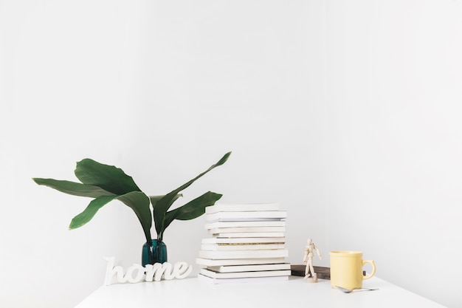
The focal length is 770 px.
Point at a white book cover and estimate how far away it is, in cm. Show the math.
Position in the image: (238, 261)
Endpoints: (195, 262), (285, 261)
Size in the image = sqrt((285 - 195)**2 + (262 - 261)**2) = 90 px
Actual size ~ 23.6 cm
Depth = focal length * actual size / size in the image = 770 * 23.6 / 90 = 201.9 cm
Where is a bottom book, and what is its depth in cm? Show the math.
Position in the image: (241, 279)
Endpoints: (198, 278), (288, 279)
Size in the image = sqrt((288 - 198)**2 + (279 - 278)**2) = 90 px
Actual size ~ 23.2 cm
Depth = focal length * actual size / size in the image = 770 * 23.2 / 90 = 198.5 cm
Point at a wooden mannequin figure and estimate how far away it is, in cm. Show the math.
Position in the image: (310, 261)
Endpoints: (310, 281), (311, 238)
Size in the image = sqrt((311 - 310)**2 + (281 - 238)**2) = 43 px
Actual size ~ 11.1 cm
Depth = focal length * actual size / size in the image = 770 * 11.1 / 43 = 198.8 cm
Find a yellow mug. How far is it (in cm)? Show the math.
Position in the image: (348, 269)
Endpoints: (331, 265), (374, 273)
Size in the image = sqrt((374 - 331)**2 + (273 - 265)**2) = 44 px
Actual size ~ 10.5 cm
Depth = focal length * actual size / size in the image = 770 * 10.5 / 44 = 183.8 cm
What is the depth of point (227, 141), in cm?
245.8
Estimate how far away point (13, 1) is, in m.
2.36
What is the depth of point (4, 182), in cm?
229.7
